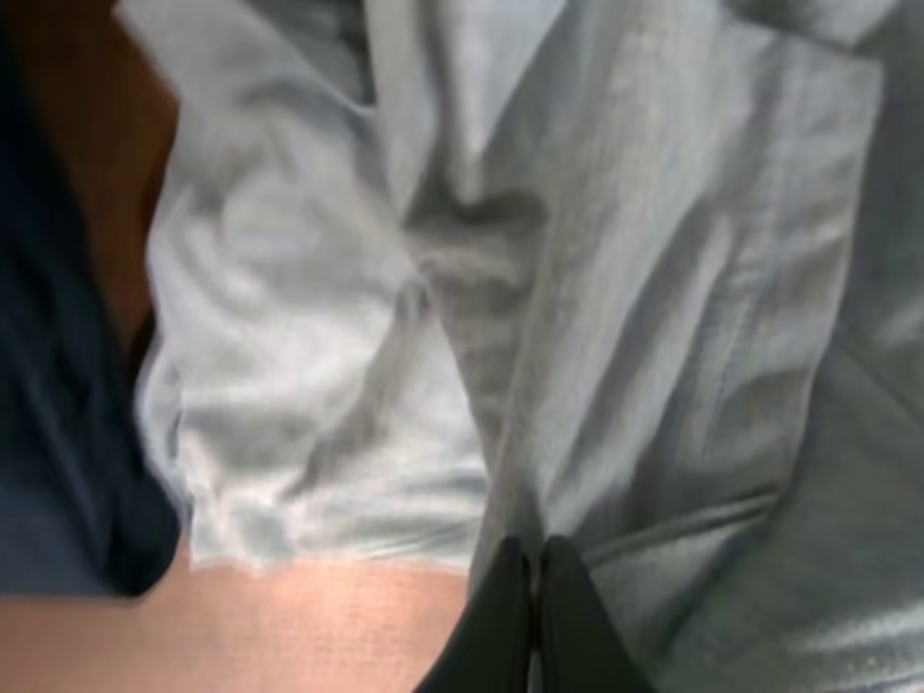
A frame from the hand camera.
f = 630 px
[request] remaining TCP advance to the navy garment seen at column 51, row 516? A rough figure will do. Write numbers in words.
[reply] Eight centimetres.
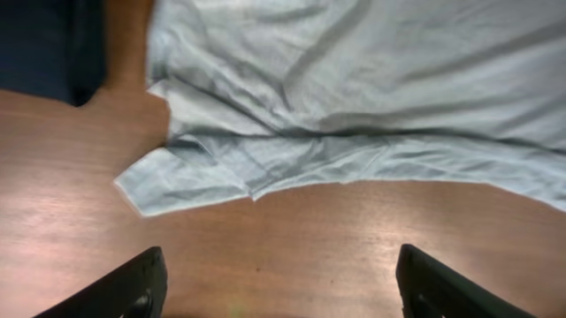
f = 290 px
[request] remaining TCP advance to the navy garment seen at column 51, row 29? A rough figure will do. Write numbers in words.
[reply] Twelve centimetres.
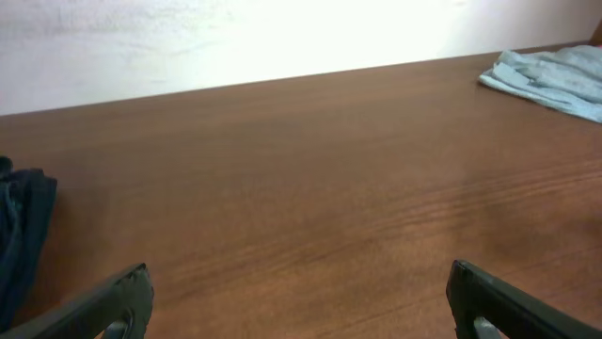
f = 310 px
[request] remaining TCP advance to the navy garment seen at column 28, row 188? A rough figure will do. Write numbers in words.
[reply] Seventeen centimetres.
